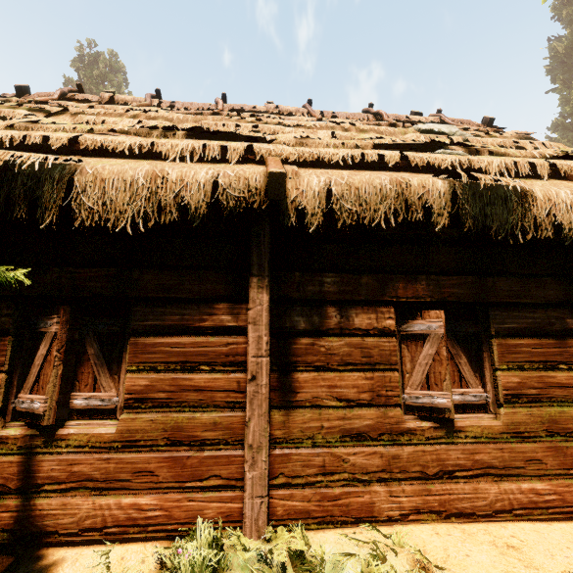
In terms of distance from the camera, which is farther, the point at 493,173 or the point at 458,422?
the point at 493,173

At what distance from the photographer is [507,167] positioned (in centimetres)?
421

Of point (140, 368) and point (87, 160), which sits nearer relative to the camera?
point (140, 368)

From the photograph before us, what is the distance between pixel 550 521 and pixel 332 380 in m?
2.67

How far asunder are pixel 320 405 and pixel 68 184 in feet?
12.0

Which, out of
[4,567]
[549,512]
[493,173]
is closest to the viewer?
[4,567]

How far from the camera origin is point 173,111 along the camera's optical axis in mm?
6697

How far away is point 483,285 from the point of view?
368cm

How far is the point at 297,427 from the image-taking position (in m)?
3.23

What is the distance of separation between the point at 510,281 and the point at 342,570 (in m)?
3.41

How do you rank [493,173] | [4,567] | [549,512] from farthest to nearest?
[493,173], [549,512], [4,567]

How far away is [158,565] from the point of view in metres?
2.77

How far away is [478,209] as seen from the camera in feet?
11.4

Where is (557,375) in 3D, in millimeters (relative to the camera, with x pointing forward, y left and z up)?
(3594, -3060, -1002)

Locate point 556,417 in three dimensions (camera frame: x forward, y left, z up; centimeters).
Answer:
(350, -296, -144)

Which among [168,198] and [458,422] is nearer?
[168,198]

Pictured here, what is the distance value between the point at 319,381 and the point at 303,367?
8.8 inches

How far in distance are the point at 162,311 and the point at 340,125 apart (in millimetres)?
5132

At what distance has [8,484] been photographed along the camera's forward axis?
2893 millimetres

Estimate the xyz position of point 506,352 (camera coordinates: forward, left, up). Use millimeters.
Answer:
(3588, -2489, -738)

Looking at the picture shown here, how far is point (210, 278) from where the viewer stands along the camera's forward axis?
341 cm

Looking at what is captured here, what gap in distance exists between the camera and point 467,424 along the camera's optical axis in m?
3.40

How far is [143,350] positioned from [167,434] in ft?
2.83
